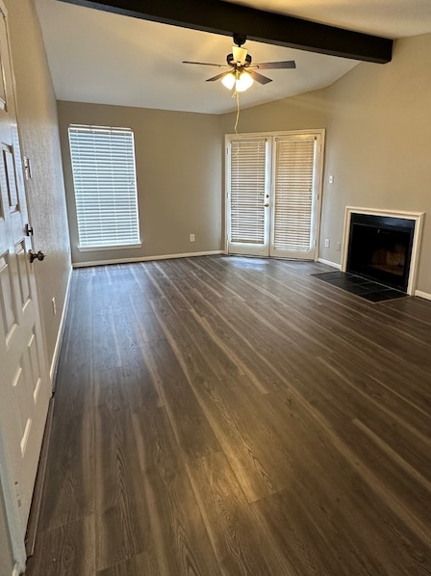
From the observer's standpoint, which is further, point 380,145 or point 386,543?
point 380,145

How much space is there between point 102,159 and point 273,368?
13.7 feet

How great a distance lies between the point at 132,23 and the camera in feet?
8.76

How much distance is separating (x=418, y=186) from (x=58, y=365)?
401 centimetres

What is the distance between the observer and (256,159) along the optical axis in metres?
5.29

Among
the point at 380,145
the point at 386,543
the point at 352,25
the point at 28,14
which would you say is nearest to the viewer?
the point at 386,543

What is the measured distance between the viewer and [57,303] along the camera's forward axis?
292 centimetres

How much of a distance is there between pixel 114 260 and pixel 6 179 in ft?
13.5

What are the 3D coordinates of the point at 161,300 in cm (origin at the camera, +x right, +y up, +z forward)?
(-61, -10, 385)

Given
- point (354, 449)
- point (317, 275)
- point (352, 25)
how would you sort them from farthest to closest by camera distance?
1. point (317, 275)
2. point (352, 25)
3. point (354, 449)

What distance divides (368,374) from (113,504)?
175 cm

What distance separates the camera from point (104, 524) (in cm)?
145

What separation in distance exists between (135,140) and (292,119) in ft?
8.36

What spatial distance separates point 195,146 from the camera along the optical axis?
5357 mm

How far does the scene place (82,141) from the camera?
4724mm

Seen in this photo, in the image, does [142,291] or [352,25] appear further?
[142,291]

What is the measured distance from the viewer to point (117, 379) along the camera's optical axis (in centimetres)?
241

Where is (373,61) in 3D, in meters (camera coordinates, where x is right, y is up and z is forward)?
(1.83, 2.62, 3.34)

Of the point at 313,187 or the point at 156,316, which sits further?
the point at 313,187

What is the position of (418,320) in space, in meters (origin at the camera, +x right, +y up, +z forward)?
(2.01, -0.29, 3.17)

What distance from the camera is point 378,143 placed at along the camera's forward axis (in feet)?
12.7

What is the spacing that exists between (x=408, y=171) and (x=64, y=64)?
4103 millimetres

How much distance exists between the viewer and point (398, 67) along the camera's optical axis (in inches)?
133
